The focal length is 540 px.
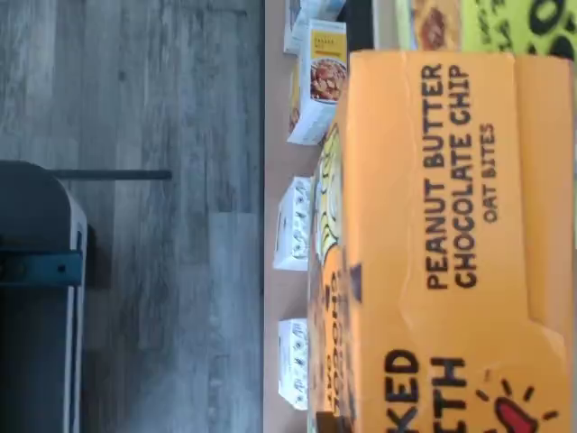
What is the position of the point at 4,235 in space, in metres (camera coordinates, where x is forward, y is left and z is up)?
(0.650, 0.346, -0.011)

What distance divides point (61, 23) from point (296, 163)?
0.536 meters

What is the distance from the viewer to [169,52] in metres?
1.083

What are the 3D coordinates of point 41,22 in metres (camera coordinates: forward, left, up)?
(1.057, 0.494, 0.395)

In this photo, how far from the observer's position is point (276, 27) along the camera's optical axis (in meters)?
1.046

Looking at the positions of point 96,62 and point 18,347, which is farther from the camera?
point 96,62

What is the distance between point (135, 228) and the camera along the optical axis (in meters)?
1.005

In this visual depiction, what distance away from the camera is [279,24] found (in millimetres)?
1046

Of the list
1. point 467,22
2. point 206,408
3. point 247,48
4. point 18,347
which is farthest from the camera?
point 247,48

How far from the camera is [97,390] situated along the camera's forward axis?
3.089ft

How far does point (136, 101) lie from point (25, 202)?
44.6 centimetres

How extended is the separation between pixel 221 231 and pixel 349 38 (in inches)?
26.43

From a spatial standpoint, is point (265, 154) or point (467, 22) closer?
point (467, 22)

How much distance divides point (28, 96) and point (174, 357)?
1.822ft

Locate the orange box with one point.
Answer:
[433, 244]

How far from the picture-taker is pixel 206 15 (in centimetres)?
111.2

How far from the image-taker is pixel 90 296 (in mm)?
969

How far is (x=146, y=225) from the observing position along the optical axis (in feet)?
3.311
